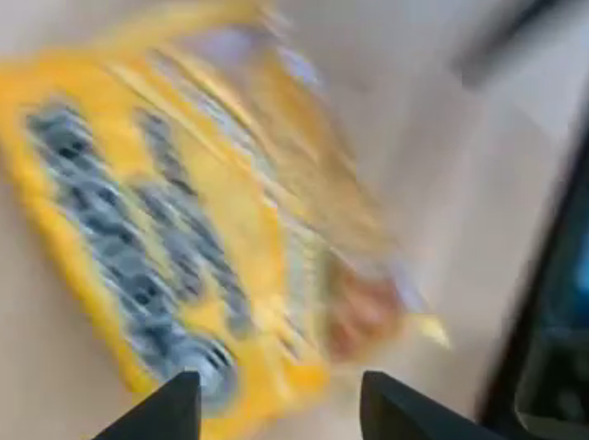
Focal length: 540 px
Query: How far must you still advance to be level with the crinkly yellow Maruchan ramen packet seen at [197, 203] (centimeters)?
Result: Around 6.1 cm to go.
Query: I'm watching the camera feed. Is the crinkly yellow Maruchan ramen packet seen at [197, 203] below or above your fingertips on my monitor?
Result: The crinkly yellow Maruchan ramen packet seen at [197, 203] appears above the fingertips in the 2D image.
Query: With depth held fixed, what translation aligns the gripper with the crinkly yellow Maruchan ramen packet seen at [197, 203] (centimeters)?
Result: About 2.0 cm to the left and 2.8 cm up.
